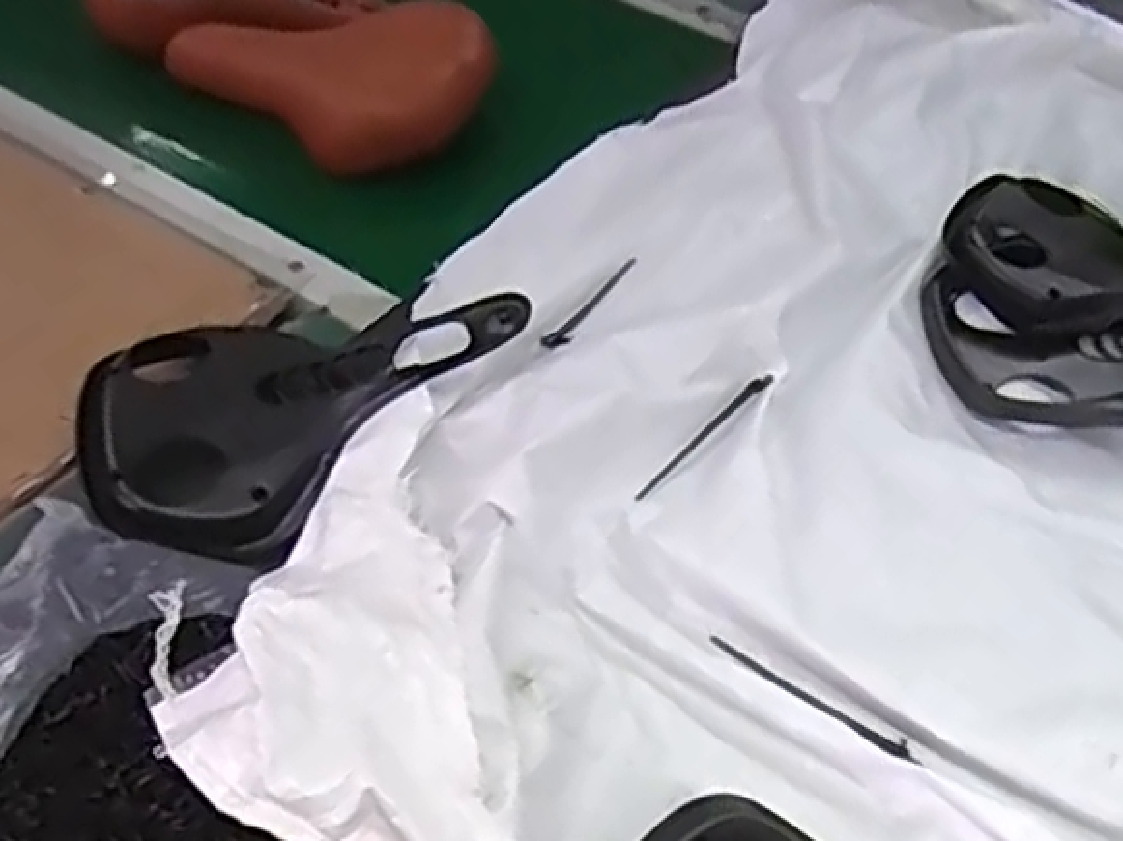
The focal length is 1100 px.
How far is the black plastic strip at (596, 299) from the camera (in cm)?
70.6
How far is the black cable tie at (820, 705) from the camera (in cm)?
52.4
